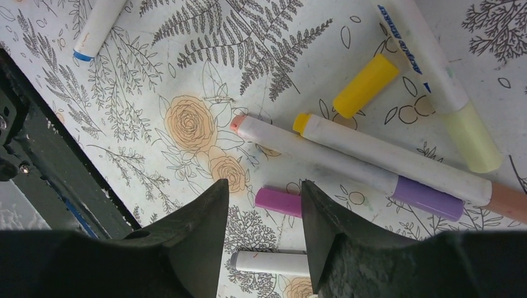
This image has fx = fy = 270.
Prompt: So if the pale yellow-green cap at column 465, row 126 were to go to where the yellow cap at column 379, row 72 is, what's that move in the camera's left/right, up/down and forward/back? Report lengths in cm. Use signs: + is left and down and forward.
Response: [3.2, -2.4, 0.8]

Prompt: On the screen, to get to the yellow cap at column 379, row 72, which vertical direction does the purple cap at column 414, row 194 need to take?
Response: up

Prompt: Tell me: which way should the gripper move sideways to line up with the purple cap at column 414, row 194, left or right?
Response: right

